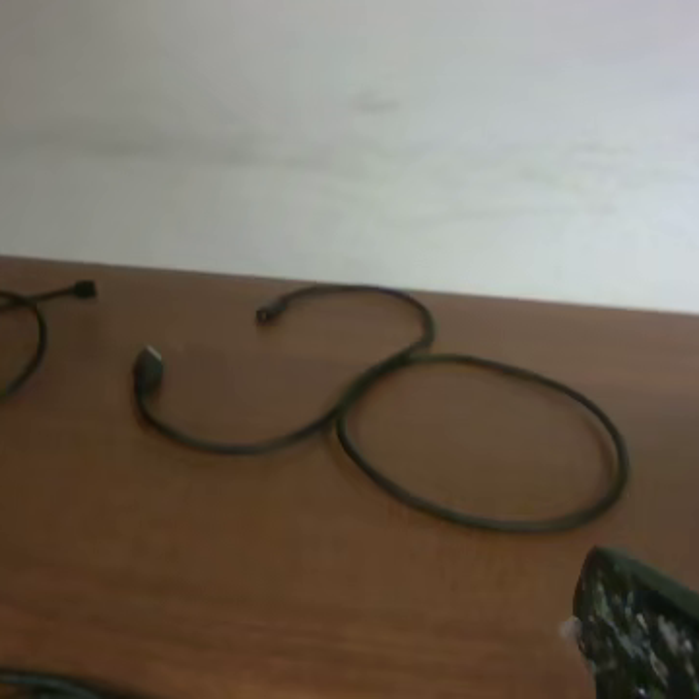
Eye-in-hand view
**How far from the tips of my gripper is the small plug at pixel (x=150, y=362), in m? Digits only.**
0.389

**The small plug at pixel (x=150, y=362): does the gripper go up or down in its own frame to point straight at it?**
down

